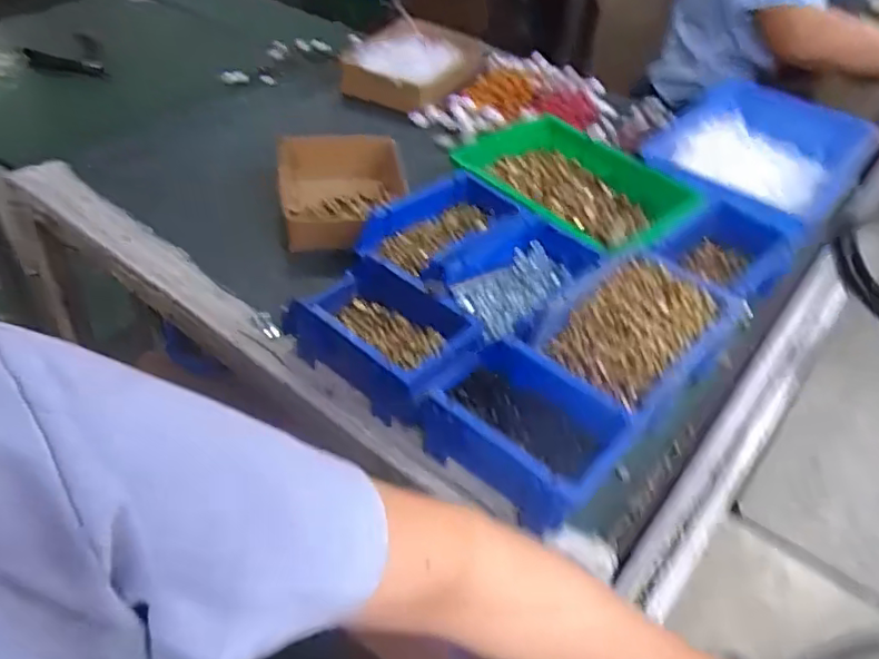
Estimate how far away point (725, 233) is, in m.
0.679
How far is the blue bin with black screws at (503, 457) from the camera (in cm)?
54.1
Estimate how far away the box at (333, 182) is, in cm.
80.0
